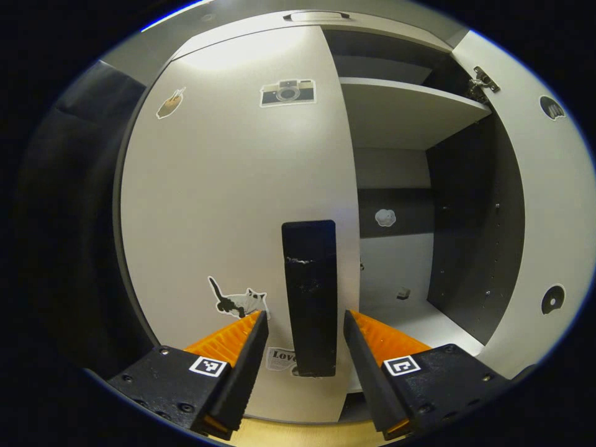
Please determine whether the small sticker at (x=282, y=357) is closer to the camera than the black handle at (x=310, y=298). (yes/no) no
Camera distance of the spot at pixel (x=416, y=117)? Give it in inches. 8
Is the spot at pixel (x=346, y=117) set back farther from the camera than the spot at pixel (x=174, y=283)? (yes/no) no
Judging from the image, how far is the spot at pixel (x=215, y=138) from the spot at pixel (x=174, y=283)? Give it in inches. 6
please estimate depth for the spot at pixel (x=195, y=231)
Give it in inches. 6
